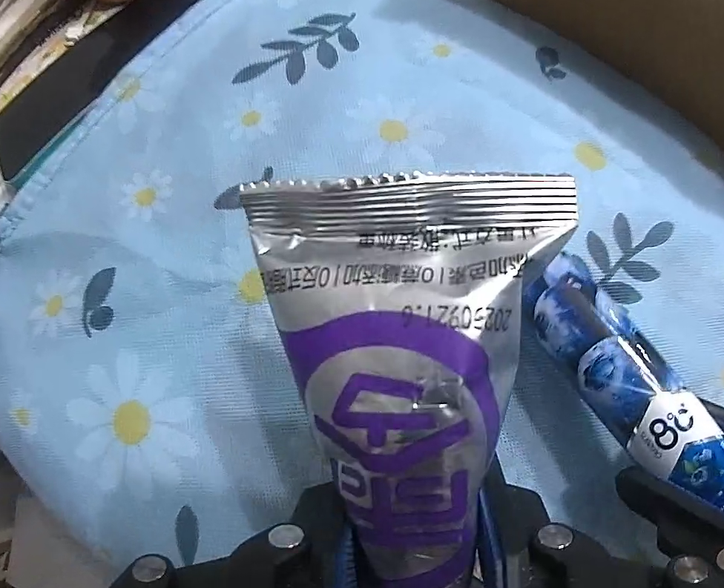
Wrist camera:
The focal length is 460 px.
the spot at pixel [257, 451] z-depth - 15 cm
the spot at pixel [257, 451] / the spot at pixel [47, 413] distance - 9 cm
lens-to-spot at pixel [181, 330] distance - 16 cm
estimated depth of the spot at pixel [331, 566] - 7 cm
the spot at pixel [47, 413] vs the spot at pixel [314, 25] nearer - The spot at pixel [47, 413]
